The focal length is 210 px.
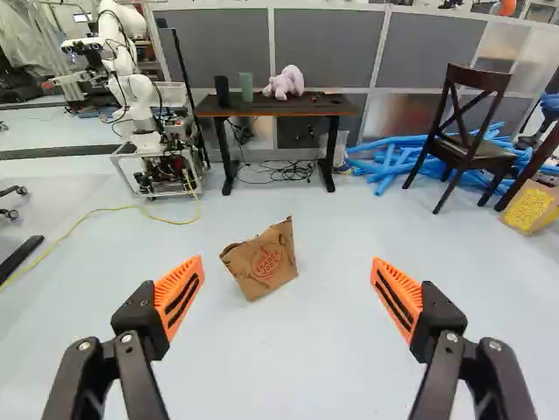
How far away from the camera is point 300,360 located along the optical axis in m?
0.85

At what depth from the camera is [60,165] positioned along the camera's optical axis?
212.2 cm

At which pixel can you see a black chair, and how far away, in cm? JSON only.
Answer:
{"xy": [465, 141], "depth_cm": 131.4}

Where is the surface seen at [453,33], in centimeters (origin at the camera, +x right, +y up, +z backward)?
(134.9, 148.5, -161.4)

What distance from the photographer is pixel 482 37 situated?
1.63m

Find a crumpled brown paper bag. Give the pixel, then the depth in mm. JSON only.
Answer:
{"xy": [264, 259], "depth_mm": 1000}

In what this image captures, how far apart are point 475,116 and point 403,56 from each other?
103.9 centimetres

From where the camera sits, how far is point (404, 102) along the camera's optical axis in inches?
76.14

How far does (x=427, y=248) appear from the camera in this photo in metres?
1.30

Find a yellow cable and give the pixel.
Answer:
[106, 209]

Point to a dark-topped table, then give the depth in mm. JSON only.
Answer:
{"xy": [301, 108], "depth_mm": 1388}

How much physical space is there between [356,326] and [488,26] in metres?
2.53

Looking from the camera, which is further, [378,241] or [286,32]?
[286,32]

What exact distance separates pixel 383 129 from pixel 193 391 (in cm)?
241.1

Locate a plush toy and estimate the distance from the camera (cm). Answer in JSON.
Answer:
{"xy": [286, 83], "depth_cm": 150.8}

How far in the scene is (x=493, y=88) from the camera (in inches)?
39.70

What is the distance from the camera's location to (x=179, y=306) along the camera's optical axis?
13.8cm

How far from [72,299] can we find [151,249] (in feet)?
1.37

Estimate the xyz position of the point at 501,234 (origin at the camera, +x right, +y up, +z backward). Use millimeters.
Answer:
(1459, -112, -1378)

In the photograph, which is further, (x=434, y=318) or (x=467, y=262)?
(x=467, y=262)

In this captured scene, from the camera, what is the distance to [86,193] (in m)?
1.73

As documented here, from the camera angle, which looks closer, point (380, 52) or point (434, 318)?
point (434, 318)
